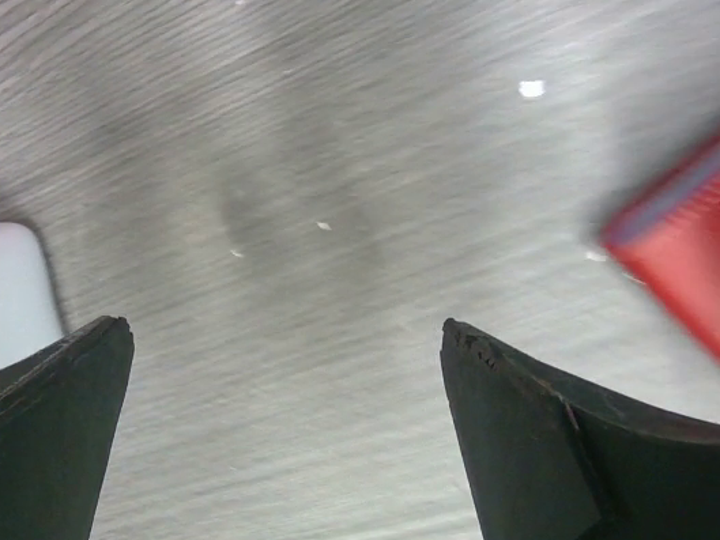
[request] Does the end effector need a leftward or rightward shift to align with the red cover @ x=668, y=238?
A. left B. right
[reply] B
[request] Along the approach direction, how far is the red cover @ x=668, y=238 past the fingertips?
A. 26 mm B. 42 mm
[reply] A
